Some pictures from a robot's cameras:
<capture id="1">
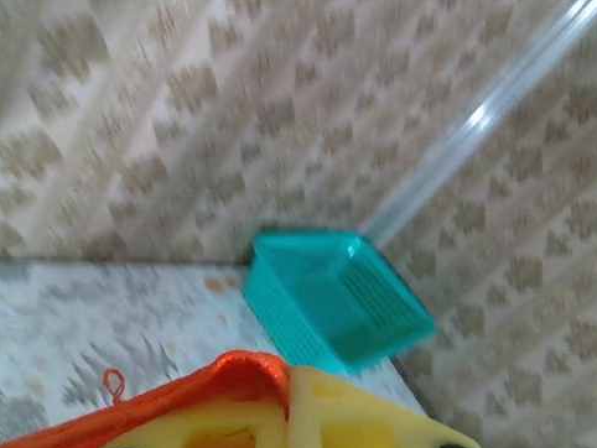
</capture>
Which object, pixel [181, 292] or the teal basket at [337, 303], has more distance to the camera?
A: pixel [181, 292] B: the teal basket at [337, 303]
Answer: B
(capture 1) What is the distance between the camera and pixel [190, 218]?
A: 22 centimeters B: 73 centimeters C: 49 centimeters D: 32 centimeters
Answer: B
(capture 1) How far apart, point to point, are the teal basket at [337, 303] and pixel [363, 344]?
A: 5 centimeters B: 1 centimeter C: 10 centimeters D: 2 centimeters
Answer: C
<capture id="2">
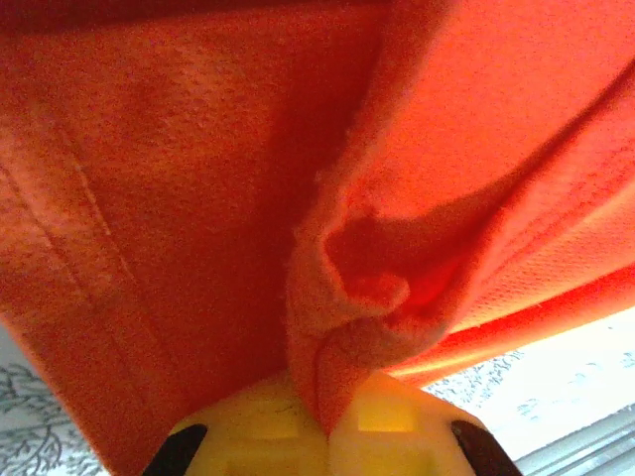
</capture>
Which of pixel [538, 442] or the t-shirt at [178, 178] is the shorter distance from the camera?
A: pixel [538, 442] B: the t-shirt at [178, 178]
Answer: B
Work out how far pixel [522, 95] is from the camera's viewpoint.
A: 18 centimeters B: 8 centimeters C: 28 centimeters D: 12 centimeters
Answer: B
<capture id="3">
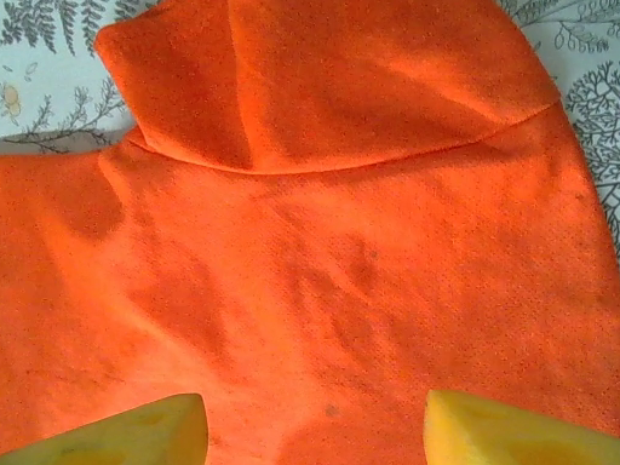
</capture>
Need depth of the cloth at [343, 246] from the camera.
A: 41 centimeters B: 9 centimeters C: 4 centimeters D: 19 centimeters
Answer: D
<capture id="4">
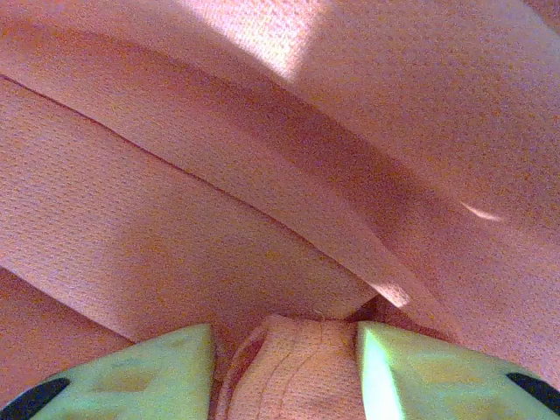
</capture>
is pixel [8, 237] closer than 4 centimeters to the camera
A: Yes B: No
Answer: B
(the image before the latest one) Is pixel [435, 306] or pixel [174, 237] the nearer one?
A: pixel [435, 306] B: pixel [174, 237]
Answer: A
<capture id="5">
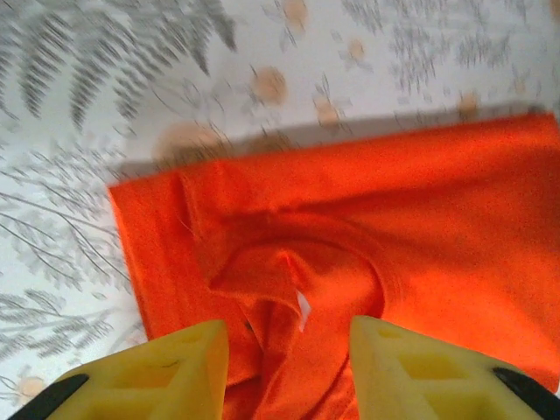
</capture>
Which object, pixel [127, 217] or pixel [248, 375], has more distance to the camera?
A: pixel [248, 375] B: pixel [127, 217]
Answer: A
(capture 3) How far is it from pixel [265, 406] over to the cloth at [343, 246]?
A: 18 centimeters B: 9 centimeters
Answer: B
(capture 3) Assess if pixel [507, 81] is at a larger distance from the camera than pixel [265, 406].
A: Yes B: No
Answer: B
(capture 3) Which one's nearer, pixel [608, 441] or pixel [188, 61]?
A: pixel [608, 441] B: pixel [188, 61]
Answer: A
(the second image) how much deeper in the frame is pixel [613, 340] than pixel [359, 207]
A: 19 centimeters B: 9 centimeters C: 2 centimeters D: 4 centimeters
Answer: B
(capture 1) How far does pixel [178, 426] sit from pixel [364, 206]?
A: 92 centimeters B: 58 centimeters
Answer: A
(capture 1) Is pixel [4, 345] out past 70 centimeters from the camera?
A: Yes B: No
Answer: B
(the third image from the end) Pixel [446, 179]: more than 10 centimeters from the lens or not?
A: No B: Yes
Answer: B
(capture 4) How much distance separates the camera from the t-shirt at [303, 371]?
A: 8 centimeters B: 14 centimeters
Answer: A
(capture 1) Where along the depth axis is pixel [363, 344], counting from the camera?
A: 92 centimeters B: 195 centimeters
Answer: A
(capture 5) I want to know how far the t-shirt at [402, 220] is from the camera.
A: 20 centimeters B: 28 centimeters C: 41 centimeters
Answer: A
